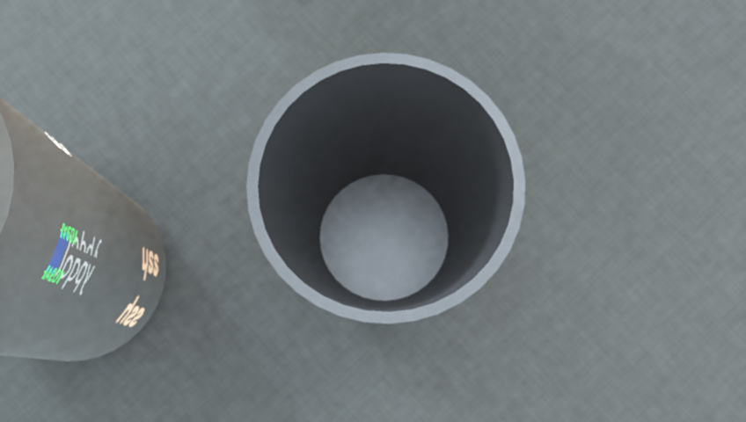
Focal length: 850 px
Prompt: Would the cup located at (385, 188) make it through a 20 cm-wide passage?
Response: yep

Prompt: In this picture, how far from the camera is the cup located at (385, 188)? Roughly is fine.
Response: 30 cm

